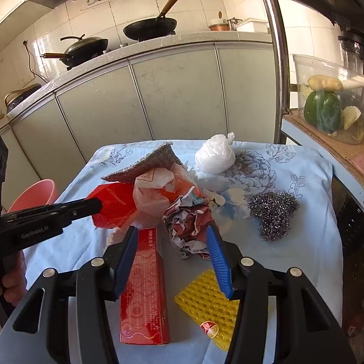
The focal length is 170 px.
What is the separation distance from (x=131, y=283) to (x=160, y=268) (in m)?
0.035

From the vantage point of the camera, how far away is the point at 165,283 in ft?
0.537

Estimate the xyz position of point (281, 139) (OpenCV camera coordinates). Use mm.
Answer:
(271, -117, 405)

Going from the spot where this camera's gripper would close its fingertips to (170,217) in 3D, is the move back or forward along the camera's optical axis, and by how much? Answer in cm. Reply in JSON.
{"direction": "forward", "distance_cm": 3.6}

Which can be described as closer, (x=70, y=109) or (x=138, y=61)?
(x=138, y=61)

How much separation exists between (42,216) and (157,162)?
12.6cm

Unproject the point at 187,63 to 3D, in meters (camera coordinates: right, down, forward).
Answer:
(0.029, -0.530, 0.637)

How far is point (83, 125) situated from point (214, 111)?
0.660m

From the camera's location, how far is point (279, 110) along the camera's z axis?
36.1 cm

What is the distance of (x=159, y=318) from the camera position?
0.381ft

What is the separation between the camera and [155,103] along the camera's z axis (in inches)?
29.02

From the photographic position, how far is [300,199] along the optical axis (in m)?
0.205

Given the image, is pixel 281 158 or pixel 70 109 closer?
pixel 281 158

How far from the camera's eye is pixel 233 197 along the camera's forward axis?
0.798ft

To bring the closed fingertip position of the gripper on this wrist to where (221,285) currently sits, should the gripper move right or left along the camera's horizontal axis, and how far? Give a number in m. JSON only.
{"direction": "right", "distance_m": 0.027}

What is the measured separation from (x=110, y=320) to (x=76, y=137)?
2.837 feet

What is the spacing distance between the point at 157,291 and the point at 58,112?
2.945ft

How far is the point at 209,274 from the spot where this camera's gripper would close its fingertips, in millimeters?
69

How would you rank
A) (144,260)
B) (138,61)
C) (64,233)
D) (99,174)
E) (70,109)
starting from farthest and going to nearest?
(70,109), (138,61), (99,174), (64,233), (144,260)

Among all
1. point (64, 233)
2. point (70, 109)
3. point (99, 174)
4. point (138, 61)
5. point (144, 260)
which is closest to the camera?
point (144, 260)

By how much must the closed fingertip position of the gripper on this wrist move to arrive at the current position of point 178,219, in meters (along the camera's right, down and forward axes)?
(0.003, -0.003, 0.033)

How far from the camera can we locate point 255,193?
0.792ft

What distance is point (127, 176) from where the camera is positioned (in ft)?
0.608

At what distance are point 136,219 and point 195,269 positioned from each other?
0.292ft

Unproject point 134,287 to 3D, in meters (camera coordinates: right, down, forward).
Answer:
(-0.045, 0.104, 0.143)

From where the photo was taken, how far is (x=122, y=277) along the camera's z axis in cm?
7.2

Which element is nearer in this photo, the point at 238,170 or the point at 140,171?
the point at 140,171
